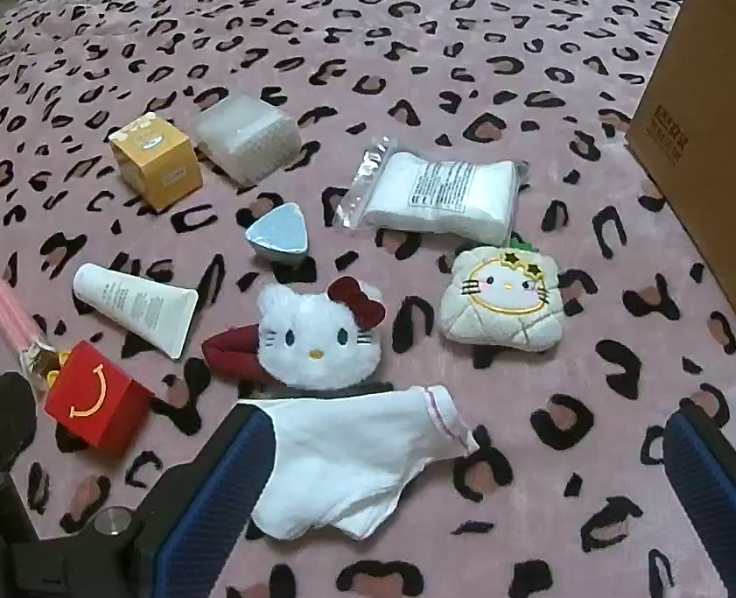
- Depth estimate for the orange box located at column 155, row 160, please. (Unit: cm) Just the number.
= 37.2
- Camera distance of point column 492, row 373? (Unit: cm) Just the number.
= 31.1
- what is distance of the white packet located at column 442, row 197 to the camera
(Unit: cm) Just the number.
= 33.9
